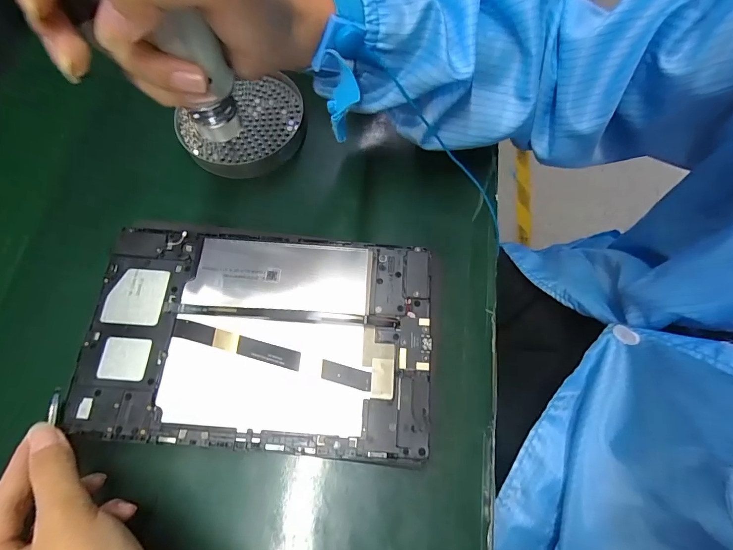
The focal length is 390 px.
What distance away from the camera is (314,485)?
0.860 ft

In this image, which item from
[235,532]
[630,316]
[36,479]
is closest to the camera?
[36,479]

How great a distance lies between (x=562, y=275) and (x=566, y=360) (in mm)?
97

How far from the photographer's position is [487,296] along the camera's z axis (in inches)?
12.34

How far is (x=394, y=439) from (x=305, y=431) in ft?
0.192

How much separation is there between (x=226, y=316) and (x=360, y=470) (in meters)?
0.145

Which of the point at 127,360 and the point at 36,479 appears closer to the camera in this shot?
the point at 36,479

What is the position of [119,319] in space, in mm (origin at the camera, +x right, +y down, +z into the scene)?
(-177, 32, 276)

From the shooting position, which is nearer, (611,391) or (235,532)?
(235,532)

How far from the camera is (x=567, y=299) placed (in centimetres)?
39.4

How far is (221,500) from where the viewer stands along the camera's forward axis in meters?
0.270

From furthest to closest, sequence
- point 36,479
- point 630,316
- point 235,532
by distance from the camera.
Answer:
point 630,316 > point 235,532 > point 36,479

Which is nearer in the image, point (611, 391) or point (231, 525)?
point (231, 525)

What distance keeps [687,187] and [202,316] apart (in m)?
0.383

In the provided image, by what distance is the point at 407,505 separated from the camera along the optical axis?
10.37 inches

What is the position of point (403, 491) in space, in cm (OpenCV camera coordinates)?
(2.6, 14.9, 26.6)

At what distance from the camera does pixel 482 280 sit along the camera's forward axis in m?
0.319

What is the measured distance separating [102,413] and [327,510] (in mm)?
161

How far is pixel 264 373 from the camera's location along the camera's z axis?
0.868 feet

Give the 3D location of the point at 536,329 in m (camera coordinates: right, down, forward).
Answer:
(0.200, 0.064, 0.454)

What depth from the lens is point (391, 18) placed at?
222mm

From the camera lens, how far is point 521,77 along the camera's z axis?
0.902 feet

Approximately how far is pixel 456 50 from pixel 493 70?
0.043 m
